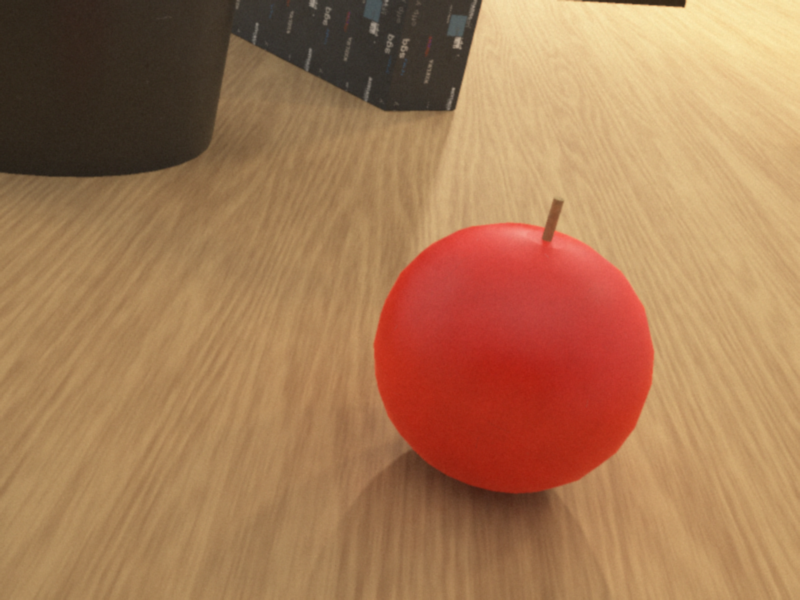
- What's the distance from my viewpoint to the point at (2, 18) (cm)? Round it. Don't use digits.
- thirty-four centimetres
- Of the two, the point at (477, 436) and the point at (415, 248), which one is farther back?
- the point at (415, 248)
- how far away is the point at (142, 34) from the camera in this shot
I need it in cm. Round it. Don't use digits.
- thirty-six centimetres
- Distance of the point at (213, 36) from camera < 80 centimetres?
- yep
